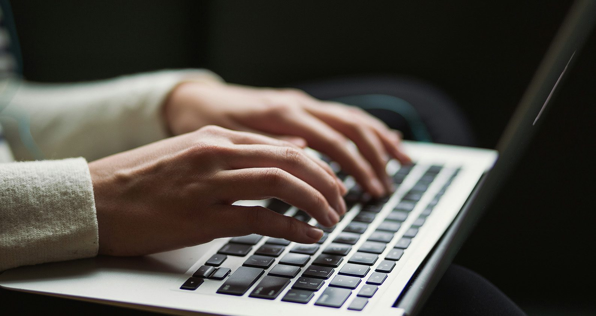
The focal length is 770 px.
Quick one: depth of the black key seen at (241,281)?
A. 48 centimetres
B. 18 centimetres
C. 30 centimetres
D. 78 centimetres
A. 48 centimetres
